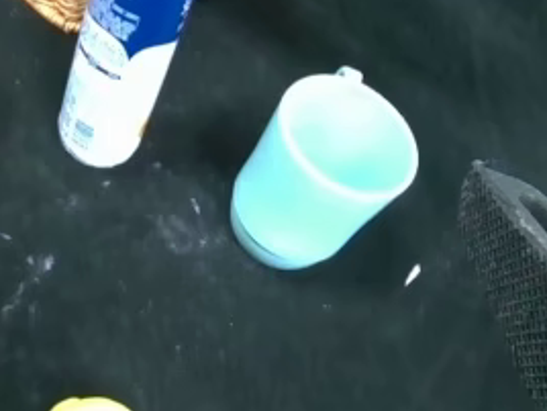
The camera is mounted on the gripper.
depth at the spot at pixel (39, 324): 322 mm
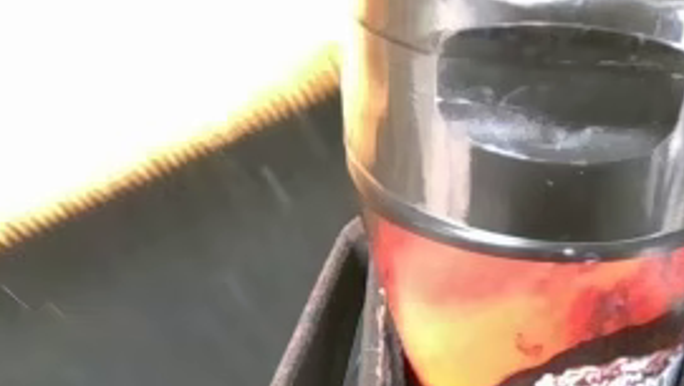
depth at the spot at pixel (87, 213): 243 mm
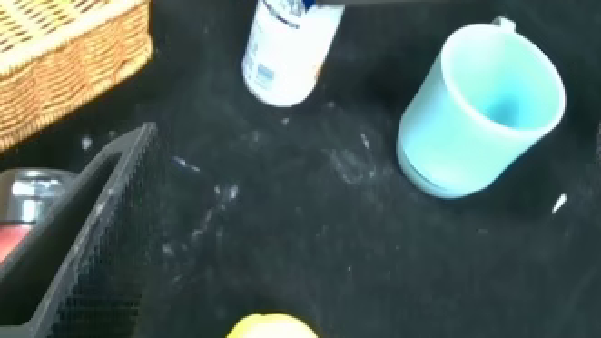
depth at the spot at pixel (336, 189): 378 mm
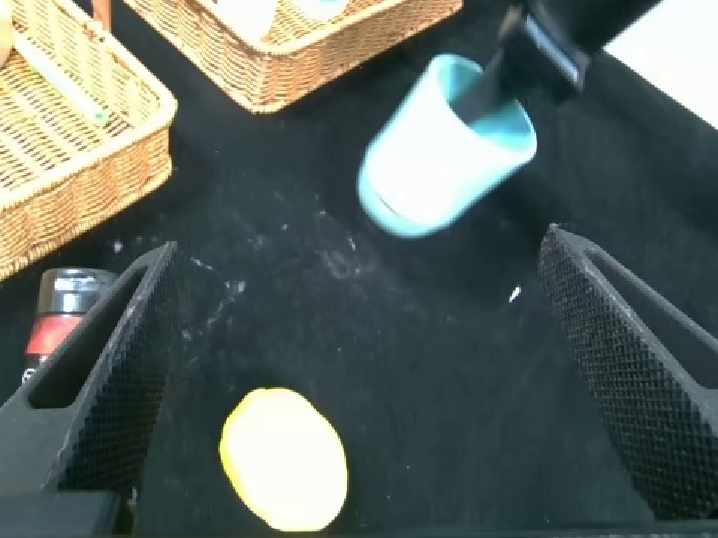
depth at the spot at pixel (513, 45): 255 mm
